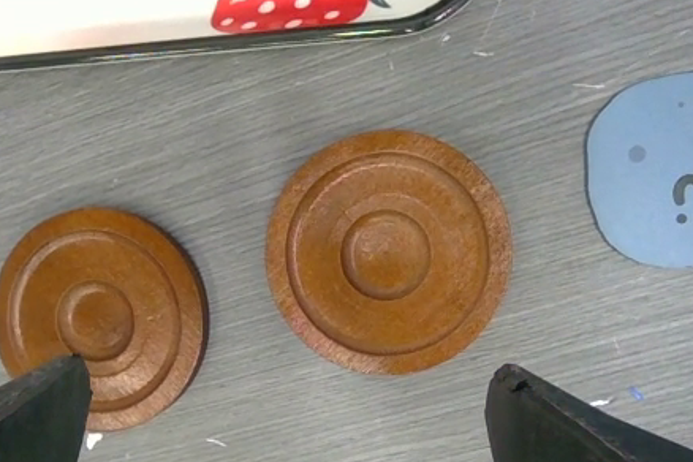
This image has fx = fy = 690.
Suppose the brown coaster at pixel 97,298 gets flicked horizontally so it crosses the whole picture before leaving. Does it go left or right?

right

Splitting the photo down the middle, which half would be safe to throw away if the brown coaster at pixel 97,298 is needed, left or right?

right

